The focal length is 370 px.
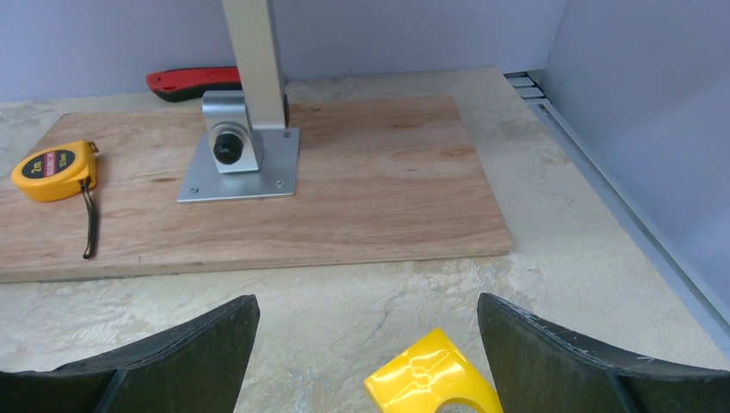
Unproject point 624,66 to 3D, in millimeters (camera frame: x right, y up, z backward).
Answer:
(257, 147, -375)

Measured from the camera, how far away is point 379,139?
0.376 metres

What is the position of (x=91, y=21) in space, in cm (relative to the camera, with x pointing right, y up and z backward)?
(-31.0, 21.0, -40.8)

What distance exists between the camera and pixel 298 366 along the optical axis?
233 millimetres

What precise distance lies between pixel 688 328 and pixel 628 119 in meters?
0.211

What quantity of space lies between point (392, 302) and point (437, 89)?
1.012ft

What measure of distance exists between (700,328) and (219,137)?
0.375 m

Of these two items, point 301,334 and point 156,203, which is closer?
point 301,334

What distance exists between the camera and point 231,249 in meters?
0.281

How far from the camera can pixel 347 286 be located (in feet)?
0.895

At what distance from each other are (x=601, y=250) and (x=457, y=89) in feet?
0.864

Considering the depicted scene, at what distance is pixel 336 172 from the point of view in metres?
0.341

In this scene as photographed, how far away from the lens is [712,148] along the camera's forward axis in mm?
288

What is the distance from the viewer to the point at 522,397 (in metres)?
0.102

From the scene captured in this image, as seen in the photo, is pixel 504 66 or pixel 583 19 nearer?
pixel 583 19

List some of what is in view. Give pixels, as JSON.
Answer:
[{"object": "yellow rack", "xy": [425, 379]}]

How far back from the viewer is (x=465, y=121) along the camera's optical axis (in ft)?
1.370

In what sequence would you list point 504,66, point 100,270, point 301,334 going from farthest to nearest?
point 504,66 > point 100,270 > point 301,334
